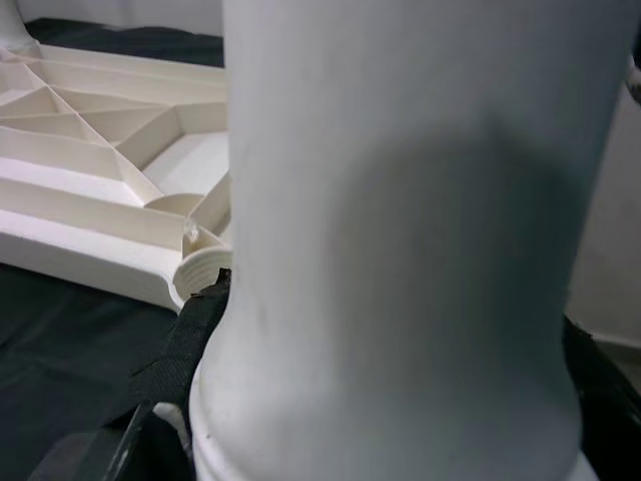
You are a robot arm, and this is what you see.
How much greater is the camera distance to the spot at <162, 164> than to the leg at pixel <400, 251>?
36.9 centimeters
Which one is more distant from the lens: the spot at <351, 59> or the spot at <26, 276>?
the spot at <26, 276>
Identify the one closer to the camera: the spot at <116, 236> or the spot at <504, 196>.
the spot at <504, 196>
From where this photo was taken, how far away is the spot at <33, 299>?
28.9 centimeters
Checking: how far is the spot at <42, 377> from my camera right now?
24.4 centimeters
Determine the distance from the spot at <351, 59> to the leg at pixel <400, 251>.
2.3 centimeters
